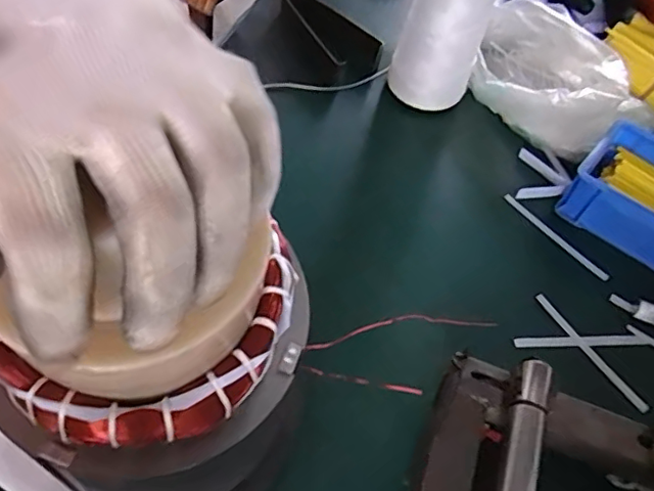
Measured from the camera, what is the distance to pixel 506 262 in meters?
0.51

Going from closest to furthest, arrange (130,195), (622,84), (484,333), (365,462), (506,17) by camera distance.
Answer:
(130,195)
(365,462)
(484,333)
(622,84)
(506,17)

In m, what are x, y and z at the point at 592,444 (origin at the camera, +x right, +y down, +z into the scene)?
(0.173, 0.130, 0.386)

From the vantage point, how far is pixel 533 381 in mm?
384

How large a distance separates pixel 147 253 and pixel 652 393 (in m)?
0.42

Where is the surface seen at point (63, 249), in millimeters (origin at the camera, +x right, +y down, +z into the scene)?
(-68, 1, 143)

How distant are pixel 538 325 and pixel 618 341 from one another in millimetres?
62

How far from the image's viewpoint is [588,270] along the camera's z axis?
50.3 cm

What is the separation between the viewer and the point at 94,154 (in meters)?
0.15

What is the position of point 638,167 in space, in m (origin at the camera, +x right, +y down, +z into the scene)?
(0.272, -0.069, 0.525)

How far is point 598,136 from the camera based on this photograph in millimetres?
546

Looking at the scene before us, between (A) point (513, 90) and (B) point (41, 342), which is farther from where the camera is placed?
(A) point (513, 90)

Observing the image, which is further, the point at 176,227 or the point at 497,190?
the point at 497,190

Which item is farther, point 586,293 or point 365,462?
point 586,293

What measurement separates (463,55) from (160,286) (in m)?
0.49

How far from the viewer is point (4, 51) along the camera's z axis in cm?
14.6

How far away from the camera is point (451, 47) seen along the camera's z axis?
54.5cm

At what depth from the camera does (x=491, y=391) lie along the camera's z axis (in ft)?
1.30

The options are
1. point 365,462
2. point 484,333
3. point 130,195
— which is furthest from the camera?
point 484,333

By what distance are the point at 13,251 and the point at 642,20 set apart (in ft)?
2.31

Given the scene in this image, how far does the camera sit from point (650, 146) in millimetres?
528

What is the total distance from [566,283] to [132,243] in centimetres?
42.6

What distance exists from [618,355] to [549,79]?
0.964 ft
